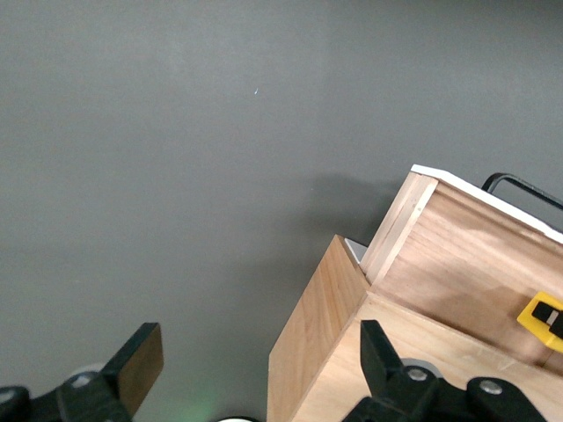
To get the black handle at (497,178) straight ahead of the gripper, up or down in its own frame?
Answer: Up.
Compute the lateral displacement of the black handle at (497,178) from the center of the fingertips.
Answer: 250 millimeters right.
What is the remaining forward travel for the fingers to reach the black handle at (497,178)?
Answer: 225 millimeters.
